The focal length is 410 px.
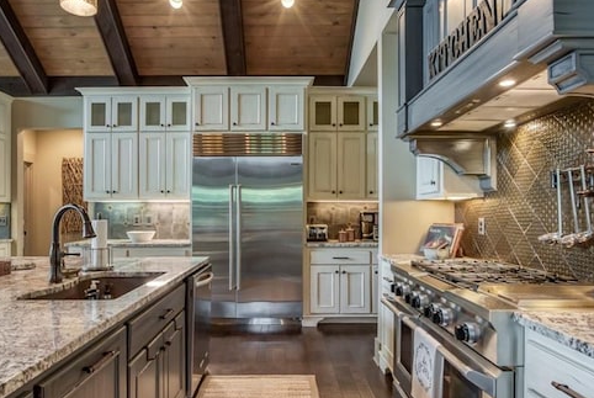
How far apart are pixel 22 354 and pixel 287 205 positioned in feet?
12.3

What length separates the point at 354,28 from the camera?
4987 mm

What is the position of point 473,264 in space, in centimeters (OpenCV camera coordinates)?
(110, 41, 260)

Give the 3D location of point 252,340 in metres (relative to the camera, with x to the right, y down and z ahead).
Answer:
(-0.45, 1.42, 4.06)

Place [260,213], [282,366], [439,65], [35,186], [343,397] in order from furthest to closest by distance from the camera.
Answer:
[35,186]
[260,213]
[282,366]
[343,397]
[439,65]

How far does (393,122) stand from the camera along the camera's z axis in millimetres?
3475

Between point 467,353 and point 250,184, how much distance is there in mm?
3291

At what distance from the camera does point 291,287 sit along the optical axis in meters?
4.62

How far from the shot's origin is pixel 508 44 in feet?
5.03

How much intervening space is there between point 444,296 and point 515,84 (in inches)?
37.2

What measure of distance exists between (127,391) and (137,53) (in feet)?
15.5

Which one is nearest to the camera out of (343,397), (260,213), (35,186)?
(343,397)

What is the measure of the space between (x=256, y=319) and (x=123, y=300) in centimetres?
327

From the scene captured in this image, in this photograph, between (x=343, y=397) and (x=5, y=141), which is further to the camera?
(x=5, y=141)

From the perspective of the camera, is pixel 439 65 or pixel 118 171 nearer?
pixel 439 65

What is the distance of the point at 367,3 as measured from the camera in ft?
14.2

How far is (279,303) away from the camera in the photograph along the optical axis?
462 cm

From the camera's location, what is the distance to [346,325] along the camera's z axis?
183 inches

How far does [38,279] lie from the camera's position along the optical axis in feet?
6.54

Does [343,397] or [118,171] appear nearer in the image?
[343,397]

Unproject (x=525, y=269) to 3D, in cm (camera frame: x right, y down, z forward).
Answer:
(128, 40, 235)

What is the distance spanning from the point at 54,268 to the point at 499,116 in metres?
2.44

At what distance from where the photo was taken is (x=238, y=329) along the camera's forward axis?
4424mm
